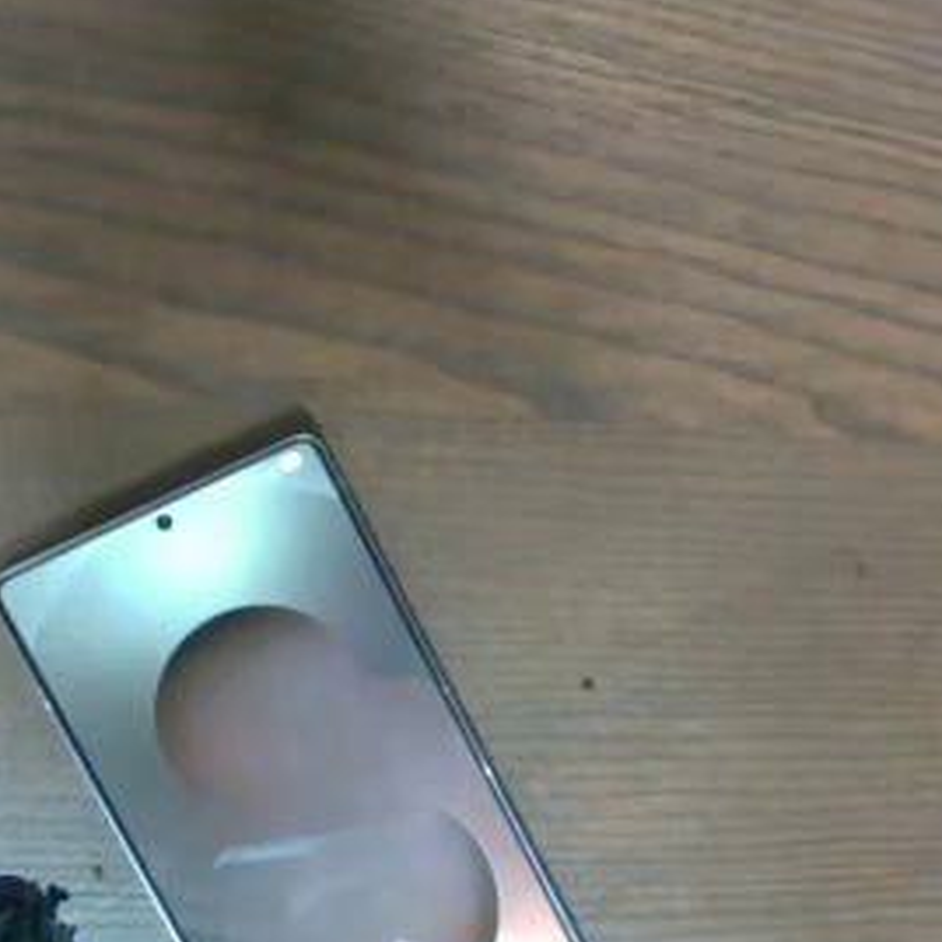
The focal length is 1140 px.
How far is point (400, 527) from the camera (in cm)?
27.8
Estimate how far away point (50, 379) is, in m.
0.255
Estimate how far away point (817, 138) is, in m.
0.327
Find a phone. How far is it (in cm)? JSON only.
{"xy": [218, 635], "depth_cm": 26.2}
